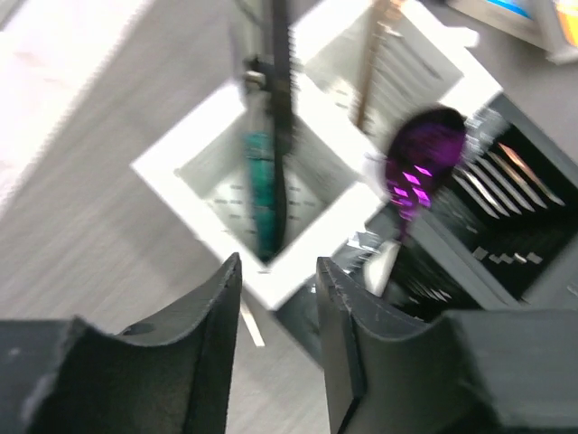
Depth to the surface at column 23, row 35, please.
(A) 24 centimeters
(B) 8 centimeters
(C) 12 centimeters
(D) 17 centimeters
A
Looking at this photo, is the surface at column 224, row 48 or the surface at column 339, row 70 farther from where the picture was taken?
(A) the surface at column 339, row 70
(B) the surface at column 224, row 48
B
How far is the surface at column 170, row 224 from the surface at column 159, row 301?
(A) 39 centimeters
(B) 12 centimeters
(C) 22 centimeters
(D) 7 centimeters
D
